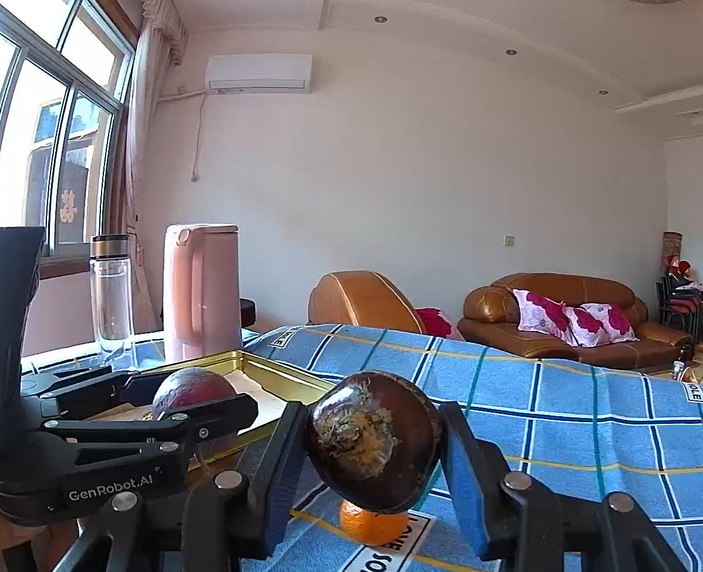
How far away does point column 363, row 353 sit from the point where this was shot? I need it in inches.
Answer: Point column 363, row 353 sits 20.2in from the camera.
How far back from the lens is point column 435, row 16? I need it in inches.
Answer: The distance between the lens and point column 435, row 16 is 85.6in.
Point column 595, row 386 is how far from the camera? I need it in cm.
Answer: The range from the camera to point column 595, row 386 is 35.0cm.
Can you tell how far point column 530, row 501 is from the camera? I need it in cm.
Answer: From the viewpoint of this photo, point column 530, row 501 is 6.1cm away.
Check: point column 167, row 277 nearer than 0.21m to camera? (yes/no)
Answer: No
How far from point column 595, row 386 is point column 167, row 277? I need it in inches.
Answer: The direct distance between point column 167, row 277 and point column 595, row 386 works out to 24.6in.
